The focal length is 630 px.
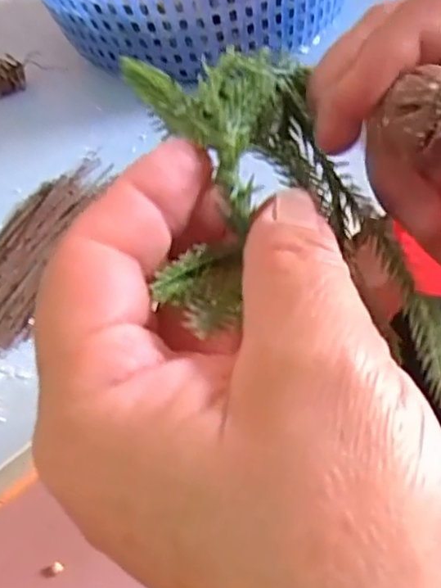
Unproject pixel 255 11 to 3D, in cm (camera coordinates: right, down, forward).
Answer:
(2.3, -17.4, 39.7)

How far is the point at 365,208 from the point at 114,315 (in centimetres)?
10.1

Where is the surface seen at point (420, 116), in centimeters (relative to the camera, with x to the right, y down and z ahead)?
(4.7, -4.2, 14.4)

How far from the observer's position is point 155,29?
0.403 m

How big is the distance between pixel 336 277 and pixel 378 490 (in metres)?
0.043

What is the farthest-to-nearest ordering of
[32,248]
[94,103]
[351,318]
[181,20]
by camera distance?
[94,103] → [181,20] → [32,248] → [351,318]

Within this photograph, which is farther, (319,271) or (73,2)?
(73,2)

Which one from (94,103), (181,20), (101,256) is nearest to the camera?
(101,256)

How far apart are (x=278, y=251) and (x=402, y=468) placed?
0.162ft

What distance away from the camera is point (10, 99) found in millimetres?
478

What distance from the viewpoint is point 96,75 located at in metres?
0.461

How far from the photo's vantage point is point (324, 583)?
3.54 inches

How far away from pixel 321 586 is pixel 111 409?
4.5 cm

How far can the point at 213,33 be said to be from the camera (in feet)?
1.324

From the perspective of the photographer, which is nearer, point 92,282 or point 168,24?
point 92,282

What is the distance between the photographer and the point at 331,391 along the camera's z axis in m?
0.099

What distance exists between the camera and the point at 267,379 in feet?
0.339

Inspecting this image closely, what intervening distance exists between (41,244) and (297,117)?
0.197m

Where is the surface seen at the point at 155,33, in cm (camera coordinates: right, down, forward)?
(-3.9, -16.1, 40.7)

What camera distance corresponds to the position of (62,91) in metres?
0.468

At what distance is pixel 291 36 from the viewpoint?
0.425 meters

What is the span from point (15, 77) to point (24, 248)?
0.181 meters

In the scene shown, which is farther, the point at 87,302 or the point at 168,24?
the point at 168,24
